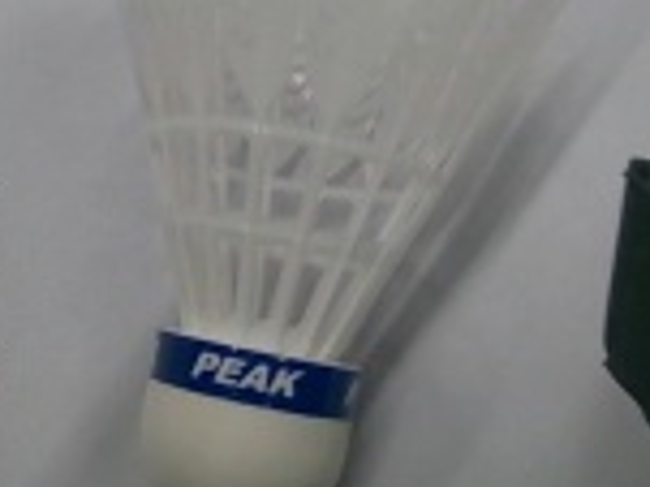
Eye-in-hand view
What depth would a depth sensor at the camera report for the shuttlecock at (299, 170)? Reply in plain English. The estimated depth of the shuttlecock at (299, 170) from the camera is 10.8cm.
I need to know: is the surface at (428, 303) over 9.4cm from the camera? Yes.
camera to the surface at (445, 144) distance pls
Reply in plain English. From the viewpoint of this photo, the surface at (445, 144) is 11.2cm away.
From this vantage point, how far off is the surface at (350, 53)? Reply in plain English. The depth of the surface at (350, 53) is 10.6cm.
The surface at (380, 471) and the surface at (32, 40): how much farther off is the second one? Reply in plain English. Along the viewing axis, the surface at (32, 40) lies beyond the surface at (380, 471) by 2.9cm.
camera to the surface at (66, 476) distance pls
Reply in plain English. From the lens, the surface at (66, 476) is about 13.1cm away.
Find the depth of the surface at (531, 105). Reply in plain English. The surface at (531, 105) lies at roughly 14.9cm from the camera.
